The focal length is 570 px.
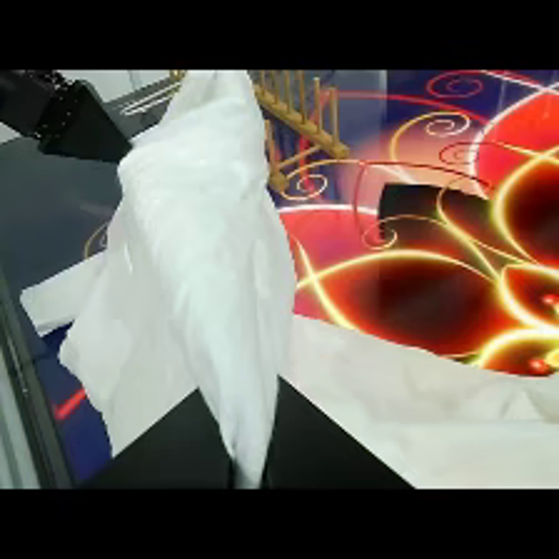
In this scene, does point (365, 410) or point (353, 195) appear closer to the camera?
point (365, 410)

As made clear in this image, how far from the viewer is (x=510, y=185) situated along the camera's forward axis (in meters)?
0.728

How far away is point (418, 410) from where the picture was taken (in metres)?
0.500

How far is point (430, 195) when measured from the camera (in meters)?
0.742

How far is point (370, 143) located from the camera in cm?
84.3

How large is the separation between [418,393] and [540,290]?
0.205m

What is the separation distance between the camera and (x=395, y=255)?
67.7 centimetres

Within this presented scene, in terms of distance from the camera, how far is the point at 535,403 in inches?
19.14

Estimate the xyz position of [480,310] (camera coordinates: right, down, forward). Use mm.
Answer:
(249, 1, 600)

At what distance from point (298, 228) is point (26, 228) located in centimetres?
39.8

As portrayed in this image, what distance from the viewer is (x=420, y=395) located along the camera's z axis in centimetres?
51.2

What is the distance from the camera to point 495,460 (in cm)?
45.6

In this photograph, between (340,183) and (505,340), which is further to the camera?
(340,183)

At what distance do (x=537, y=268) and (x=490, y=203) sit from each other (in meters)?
0.123

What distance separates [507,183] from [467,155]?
0.257 feet

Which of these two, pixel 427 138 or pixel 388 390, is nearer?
pixel 388 390

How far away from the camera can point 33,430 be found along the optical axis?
58.7 cm

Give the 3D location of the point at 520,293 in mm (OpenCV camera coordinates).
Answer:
(294, -18, 608)

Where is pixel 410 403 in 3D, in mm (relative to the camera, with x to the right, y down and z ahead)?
(149, 83, 508)

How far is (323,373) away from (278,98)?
1.861 ft

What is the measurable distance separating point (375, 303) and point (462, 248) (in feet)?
0.436
